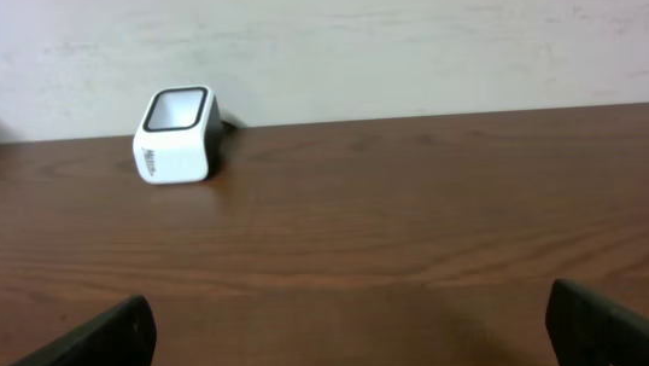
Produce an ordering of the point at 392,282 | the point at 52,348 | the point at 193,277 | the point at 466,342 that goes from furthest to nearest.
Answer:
1. the point at 193,277
2. the point at 392,282
3. the point at 466,342
4. the point at 52,348

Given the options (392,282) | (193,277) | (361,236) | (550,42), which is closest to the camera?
(392,282)

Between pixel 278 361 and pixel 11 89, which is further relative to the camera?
pixel 11 89

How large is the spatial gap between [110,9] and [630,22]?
73.2cm

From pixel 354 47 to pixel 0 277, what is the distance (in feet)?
1.59

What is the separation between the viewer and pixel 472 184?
43.8 centimetres

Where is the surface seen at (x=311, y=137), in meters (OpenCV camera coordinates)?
(-0.018, -0.068, 0.583)

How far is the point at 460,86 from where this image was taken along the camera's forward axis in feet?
1.92

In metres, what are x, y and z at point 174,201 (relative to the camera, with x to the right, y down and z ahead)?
(-0.175, 0.021, 0.464)

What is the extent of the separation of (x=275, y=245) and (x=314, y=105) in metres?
0.30

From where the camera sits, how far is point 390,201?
0.42m

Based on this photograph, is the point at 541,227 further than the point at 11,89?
No

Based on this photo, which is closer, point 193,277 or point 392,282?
point 392,282

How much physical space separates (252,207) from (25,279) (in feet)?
0.71

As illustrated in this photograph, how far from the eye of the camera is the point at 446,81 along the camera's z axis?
1.915 ft

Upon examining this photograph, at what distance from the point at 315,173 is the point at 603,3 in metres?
0.46

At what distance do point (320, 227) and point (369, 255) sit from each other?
0.212 ft

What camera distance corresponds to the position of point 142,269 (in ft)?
1.20

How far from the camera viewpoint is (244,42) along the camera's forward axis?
0.57 meters

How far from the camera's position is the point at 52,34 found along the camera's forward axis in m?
0.57

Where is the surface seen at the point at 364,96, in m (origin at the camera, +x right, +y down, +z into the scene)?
(0.063, -0.134, 0.600)

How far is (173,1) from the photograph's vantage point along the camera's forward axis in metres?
0.54

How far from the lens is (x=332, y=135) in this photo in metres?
0.58
